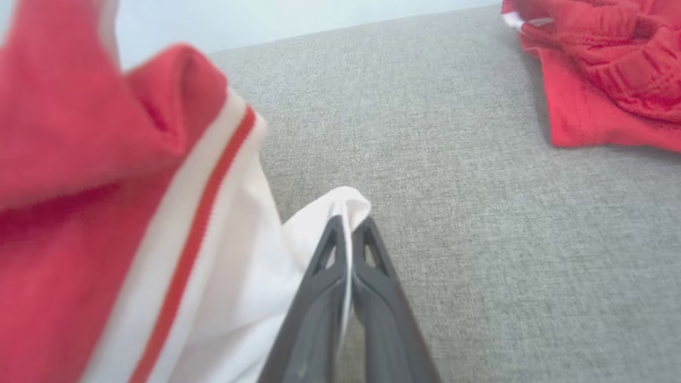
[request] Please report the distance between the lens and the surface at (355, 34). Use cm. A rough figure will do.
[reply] 27
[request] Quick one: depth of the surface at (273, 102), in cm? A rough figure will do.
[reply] 21
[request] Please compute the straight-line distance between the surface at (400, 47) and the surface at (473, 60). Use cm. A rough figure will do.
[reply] 6
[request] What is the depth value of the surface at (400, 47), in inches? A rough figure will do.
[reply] 9
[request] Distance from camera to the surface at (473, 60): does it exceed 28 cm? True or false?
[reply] false
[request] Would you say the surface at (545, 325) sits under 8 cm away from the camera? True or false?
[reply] false
